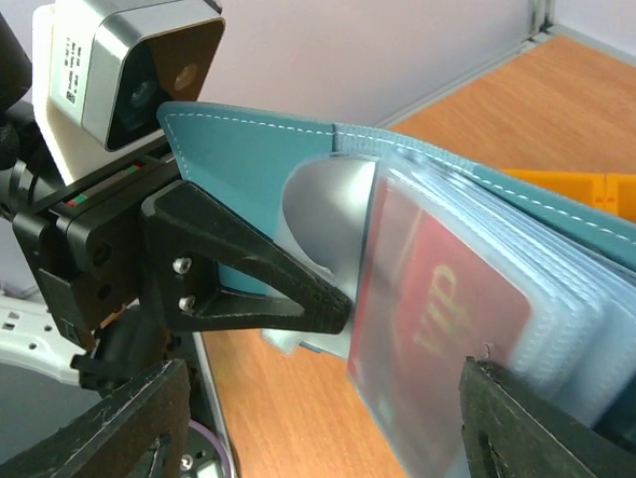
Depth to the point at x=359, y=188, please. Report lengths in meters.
Roughly 0.124 meters from the viewpoint.
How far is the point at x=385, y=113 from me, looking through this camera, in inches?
Roughly 29.3 inches.
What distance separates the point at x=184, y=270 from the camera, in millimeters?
157 millimeters.
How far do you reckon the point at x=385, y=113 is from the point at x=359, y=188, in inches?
roughly 26.1 inches
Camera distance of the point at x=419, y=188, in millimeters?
It's roughly 105 millimeters from the lens.
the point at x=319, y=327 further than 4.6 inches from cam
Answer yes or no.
yes
